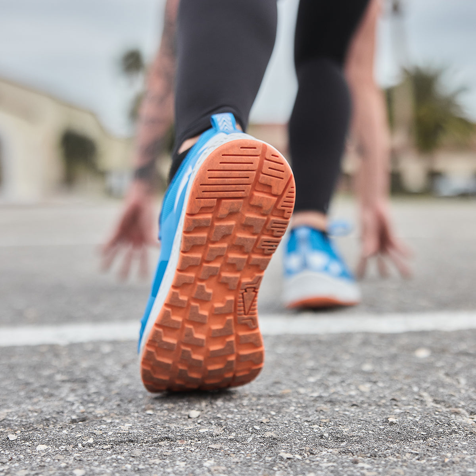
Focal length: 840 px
<question>Tell me the actual length of the running shoe at (214, 262). [millimetres]</question>
<answer>approximately 270 millimeters</answer>
<question>Estimate the running shoe at (214, 262)'s real width, not how big it looks in the image. [millimetres]</question>
<answer>approximately 101 millimeters</answer>
<question>Estimate depth: the running shoe at (214, 262). [millimetres]</question>
<answer>approximately 816 millimeters</answer>
